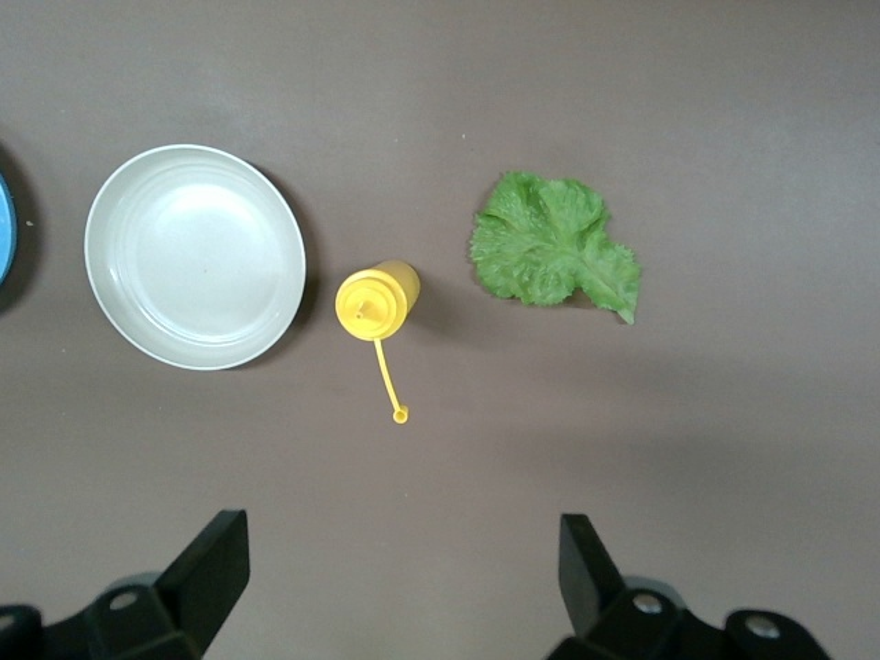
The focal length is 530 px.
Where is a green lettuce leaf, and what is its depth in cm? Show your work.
Location: (542, 246)
Endpoints: (474, 227), (634, 257)
Size in pixels = sqrt((634 - 474)^2 + (257 - 227)^2) = 163 px
True size ≈ 14.3 cm
Distance from the camera = focal length * true size / size in pixels = 530 * 14.3 / 163 = 46.5 cm
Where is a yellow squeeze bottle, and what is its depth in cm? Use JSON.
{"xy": [377, 299], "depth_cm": 33.9}
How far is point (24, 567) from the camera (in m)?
0.564
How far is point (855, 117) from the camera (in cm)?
44.5
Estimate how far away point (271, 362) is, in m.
0.509
